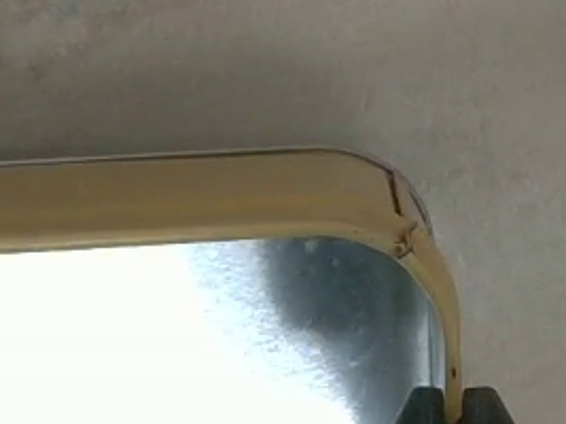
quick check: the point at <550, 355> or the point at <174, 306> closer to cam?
The point at <174, 306>
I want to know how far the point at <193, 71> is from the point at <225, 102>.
9 mm
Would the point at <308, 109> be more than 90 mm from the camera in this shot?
Yes
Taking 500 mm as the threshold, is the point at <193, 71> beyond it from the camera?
No
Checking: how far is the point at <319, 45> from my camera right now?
205 mm
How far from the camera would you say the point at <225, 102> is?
205 mm
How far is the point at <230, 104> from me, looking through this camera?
205 mm
